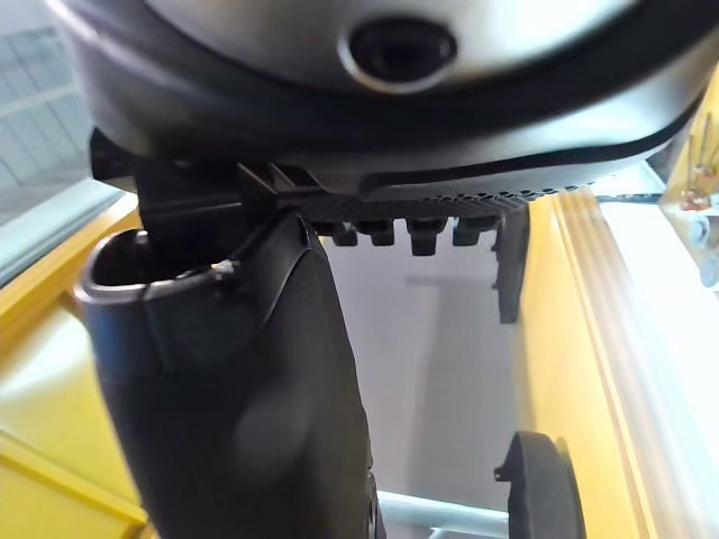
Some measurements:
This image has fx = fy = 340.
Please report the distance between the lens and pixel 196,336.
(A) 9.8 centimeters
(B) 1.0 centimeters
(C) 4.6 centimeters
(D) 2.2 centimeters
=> C
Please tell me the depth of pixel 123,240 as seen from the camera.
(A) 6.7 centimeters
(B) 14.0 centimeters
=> A
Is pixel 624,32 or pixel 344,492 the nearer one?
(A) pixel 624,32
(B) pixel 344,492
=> A
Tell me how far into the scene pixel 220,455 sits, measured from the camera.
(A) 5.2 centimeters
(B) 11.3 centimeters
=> A
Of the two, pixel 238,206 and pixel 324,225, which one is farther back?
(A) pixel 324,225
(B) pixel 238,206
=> A
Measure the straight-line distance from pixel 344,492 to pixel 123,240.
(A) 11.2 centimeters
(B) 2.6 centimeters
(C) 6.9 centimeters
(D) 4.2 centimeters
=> C
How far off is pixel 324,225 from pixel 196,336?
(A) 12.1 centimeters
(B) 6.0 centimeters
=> B
